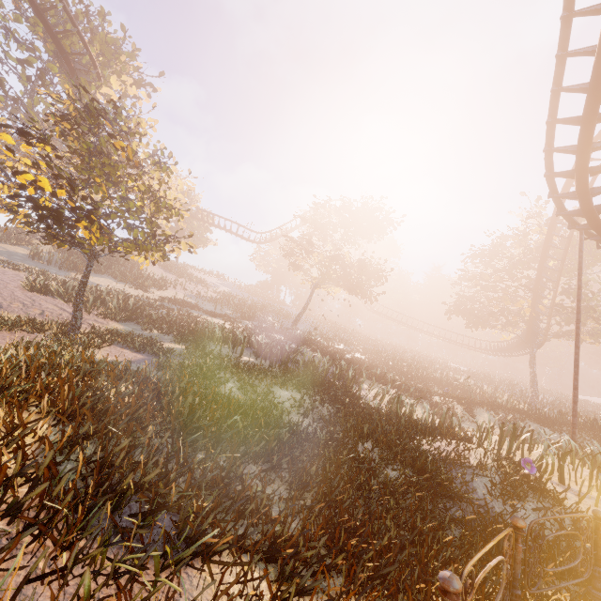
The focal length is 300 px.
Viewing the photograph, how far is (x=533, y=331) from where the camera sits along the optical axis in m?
28.6

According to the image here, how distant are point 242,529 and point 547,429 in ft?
70.1

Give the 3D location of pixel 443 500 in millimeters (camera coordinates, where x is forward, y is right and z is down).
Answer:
(5500, 2621, 3670)

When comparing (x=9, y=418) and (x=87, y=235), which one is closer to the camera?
(x=9, y=418)

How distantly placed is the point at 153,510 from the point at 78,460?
3.17 ft

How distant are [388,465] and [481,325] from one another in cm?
3067

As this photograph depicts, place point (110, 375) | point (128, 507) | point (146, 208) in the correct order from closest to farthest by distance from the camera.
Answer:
point (128, 507) < point (110, 375) < point (146, 208)

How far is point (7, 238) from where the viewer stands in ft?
92.3

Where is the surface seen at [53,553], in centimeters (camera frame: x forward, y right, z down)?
(197, -161, 166)

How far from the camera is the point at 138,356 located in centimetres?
904

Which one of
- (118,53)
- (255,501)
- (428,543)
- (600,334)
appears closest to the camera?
(255,501)

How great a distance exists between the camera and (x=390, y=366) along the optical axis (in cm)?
2869

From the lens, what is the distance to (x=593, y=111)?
8.66 m

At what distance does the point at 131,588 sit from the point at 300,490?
9.19 feet

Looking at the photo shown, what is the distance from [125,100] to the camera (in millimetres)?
9258

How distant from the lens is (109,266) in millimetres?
31219

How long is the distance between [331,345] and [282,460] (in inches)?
1071

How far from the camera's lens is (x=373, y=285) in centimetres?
2839

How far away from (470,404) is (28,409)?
2212cm

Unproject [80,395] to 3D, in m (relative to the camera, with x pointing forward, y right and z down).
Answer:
(3.77, -2.76, 1.20)

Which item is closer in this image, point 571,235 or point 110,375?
point 110,375

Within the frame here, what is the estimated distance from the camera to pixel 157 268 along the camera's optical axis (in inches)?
1690

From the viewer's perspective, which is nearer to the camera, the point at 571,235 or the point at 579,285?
the point at 579,285
